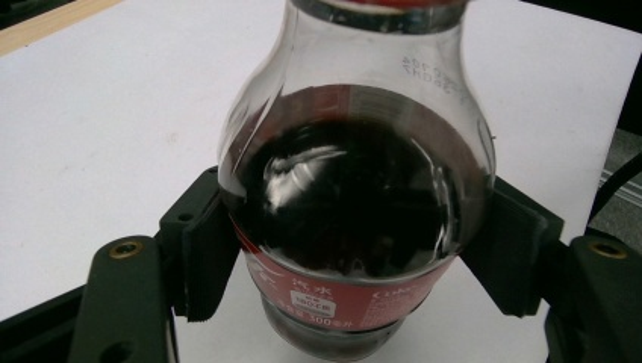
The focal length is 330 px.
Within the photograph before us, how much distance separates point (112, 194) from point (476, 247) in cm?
23.0

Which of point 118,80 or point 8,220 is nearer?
point 8,220

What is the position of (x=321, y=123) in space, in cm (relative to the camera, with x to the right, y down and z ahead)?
(0.0, -1.2, 6.7)

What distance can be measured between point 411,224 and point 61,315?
7.4 cm

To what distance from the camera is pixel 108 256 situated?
70mm

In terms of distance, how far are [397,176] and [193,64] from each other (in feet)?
0.982

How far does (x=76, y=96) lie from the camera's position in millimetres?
283

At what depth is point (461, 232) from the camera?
75 mm

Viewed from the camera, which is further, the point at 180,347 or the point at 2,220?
the point at 2,220

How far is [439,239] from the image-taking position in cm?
7.2

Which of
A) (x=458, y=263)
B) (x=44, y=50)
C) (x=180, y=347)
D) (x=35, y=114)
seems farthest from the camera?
(x=44, y=50)

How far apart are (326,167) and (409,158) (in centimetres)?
1.7

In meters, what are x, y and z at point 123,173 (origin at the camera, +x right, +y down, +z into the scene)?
(-0.143, -0.006, 0.236)

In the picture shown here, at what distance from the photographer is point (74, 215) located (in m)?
0.216

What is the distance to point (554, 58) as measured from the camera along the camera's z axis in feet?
1.053

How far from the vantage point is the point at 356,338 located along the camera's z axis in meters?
0.095

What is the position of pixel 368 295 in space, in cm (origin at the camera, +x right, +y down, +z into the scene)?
(1.1, 2.6, 7.4)

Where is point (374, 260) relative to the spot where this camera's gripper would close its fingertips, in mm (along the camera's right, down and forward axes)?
(2, 9, -44)

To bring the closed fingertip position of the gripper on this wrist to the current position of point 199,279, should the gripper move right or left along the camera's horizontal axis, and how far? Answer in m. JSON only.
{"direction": "left", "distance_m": 0.039}

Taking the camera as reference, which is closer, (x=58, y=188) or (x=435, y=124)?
(x=435, y=124)

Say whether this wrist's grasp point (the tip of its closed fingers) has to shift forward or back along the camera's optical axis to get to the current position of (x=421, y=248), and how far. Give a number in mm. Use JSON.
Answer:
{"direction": "back", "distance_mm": 43}

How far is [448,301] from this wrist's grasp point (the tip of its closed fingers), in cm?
11.5

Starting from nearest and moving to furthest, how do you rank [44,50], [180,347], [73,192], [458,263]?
[180,347], [458,263], [73,192], [44,50]

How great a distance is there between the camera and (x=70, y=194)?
0.226 metres

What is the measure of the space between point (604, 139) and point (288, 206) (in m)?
0.302

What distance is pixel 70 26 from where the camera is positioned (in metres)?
0.345
